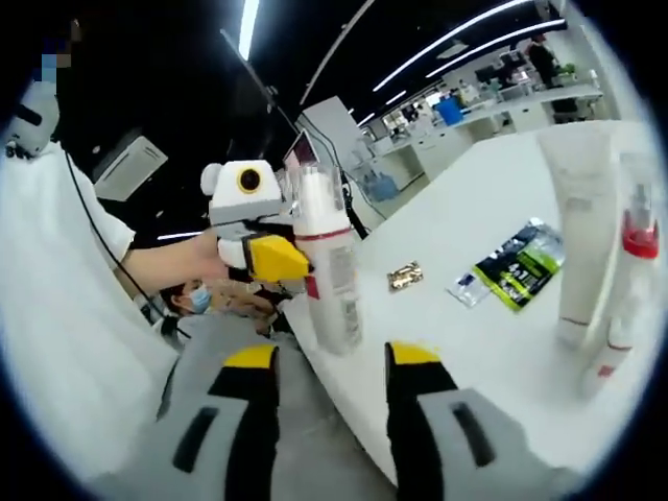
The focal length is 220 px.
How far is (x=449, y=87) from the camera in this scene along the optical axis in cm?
351.4

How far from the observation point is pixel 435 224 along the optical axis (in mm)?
463

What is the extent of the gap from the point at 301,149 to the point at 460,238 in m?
0.56

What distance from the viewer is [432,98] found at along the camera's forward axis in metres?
3.91

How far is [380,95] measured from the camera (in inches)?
172.73

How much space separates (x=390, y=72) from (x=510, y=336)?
5567 millimetres

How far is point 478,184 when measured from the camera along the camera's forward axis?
0.49 metres

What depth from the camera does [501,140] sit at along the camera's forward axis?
2.168 ft

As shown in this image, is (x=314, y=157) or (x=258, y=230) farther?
(x=314, y=157)

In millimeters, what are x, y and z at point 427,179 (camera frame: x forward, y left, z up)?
(3206, -1552, 1148)

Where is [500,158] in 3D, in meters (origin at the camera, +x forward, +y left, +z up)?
(0.526, -0.564, 0.306)

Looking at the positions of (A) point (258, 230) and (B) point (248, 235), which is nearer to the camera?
(B) point (248, 235)

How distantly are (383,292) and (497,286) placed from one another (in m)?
0.20

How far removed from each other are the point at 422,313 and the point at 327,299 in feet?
0.69

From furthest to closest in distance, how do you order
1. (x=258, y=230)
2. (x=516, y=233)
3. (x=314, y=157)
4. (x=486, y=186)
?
(x=314, y=157) → (x=486, y=186) → (x=516, y=233) → (x=258, y=230)

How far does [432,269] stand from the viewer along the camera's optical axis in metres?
0.34

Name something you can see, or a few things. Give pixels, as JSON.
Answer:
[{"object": "red-collared spray bottle", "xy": [629, 273]}, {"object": "red band", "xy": [329, 235]}, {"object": "white tube", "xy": [579, 224]}]

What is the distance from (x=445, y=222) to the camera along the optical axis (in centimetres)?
44.2
